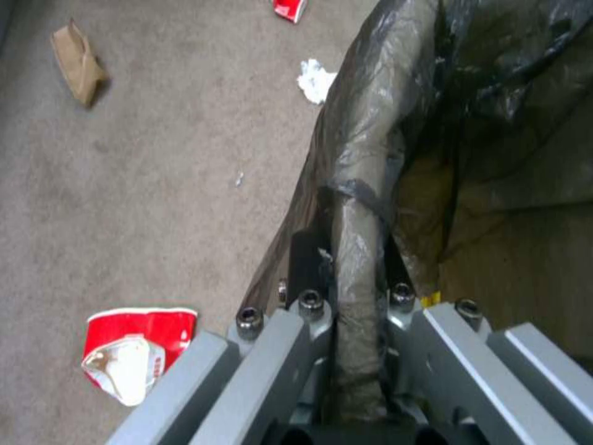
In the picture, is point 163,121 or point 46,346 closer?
point 46,346

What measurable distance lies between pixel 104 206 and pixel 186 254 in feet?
0.606

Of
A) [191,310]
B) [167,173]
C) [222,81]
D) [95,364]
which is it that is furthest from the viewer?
[222,81]

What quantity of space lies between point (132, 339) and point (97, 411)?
4.09 inches

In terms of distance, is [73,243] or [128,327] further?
[73,243]

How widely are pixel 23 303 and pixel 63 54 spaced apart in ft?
1.415

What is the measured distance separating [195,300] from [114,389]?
0.146 meters

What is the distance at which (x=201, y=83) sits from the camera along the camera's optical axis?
0.707m

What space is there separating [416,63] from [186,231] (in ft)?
1.690

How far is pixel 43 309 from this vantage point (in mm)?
490

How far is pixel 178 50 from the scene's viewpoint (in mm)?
755

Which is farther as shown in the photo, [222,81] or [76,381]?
[222,81]

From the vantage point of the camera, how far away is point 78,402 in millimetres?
433

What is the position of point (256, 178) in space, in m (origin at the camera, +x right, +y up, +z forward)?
(-0.076, 0.071, 0.599)

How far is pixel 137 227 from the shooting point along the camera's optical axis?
567 millimetres

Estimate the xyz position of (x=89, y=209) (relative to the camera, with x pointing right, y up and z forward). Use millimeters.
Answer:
(-395, 25, 579)

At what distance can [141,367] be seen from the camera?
1.363ft

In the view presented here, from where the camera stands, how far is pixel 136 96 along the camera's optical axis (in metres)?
0.685

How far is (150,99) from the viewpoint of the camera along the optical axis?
681mm

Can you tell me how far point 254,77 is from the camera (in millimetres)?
718

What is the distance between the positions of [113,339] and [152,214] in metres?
0.197

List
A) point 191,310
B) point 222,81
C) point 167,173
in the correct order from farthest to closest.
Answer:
point 222,81 → point 167,173 → point 191,310

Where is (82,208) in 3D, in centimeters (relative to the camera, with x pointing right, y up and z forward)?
(-40.9, 2.6, 58.0)
